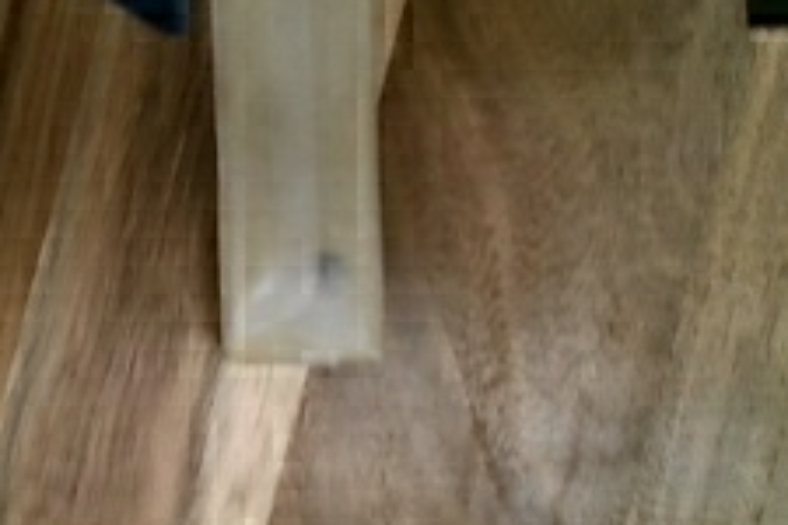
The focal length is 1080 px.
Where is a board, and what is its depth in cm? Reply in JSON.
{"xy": [541, 481], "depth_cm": 23.3}
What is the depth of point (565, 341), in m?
0.232
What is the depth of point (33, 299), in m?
0.241
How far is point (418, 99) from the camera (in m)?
0.234
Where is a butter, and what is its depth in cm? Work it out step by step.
Location: (295, 127)
Endpoints: (218, 133), (376, 133)
Apparent size = 376 − 218 = 158 px
Real size ≈ 3.0 cm
Distance = focal length × real size ÷ apparent size = 1080 × 3.0 ÷ 158 = 20.5 cm
